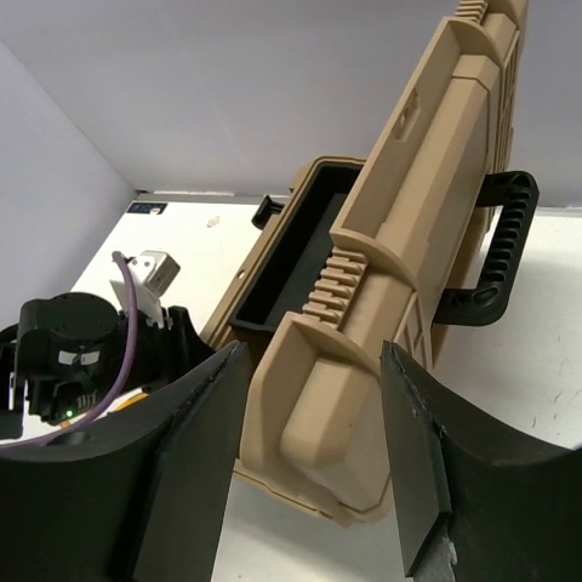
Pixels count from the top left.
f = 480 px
Determine whether the black carry handle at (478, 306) is positioned to the right of the gripper in the frame. Write 1 for yes and 0 for no.
1

Distance from the jaw tips to the black carry handle along the approach axis (inches)? Round it.
around 5 inches

